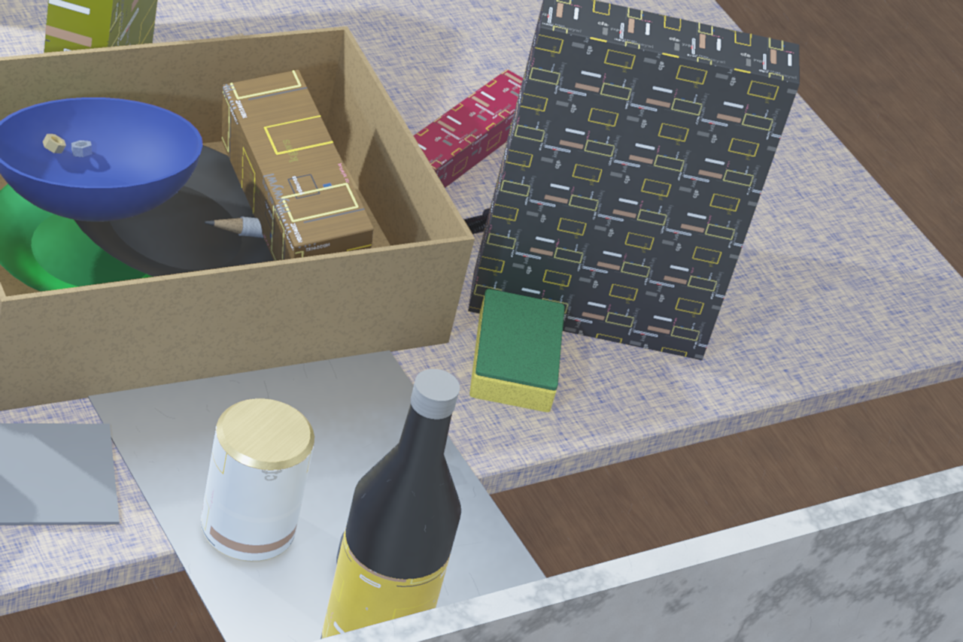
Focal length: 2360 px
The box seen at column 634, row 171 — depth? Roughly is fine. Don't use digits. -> one hundred ninety-six centimetres
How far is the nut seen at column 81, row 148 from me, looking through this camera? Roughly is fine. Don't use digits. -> two hundred centimetres
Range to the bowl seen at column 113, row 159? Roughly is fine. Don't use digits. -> two hundred two centimetres
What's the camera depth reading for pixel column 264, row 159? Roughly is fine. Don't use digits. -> two hundred centimetres
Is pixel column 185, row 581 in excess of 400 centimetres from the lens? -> no
